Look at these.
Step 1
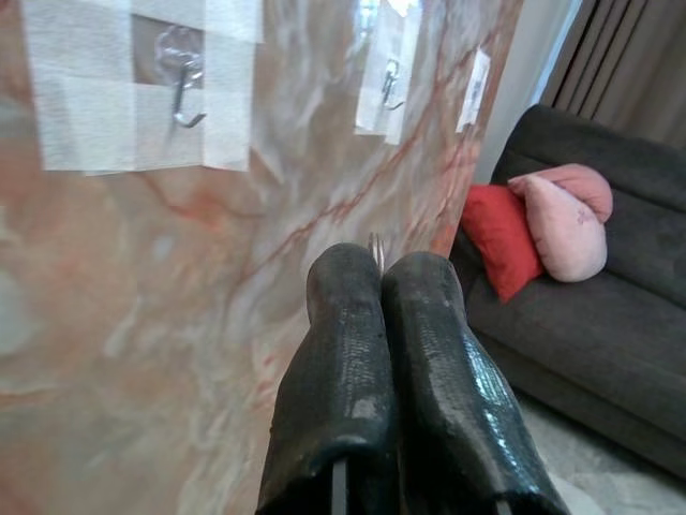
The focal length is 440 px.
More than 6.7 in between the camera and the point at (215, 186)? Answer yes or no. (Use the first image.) yes
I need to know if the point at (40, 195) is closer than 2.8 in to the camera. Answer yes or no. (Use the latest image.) no
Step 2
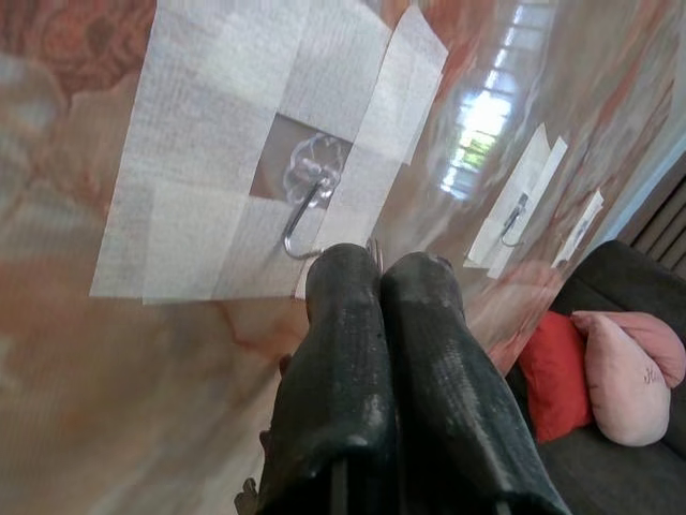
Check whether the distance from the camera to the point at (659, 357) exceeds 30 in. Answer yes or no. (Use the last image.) yes
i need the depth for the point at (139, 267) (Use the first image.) The depth at the point at (139, 267) is 7.6 in.
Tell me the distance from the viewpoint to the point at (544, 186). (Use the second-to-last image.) The point at (544, 186) lies at roughly 47.2 in from the camera.
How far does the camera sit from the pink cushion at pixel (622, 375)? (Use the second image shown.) The pink cushion at pixel (622, 375) appears at a camera distance of 40.3 in.
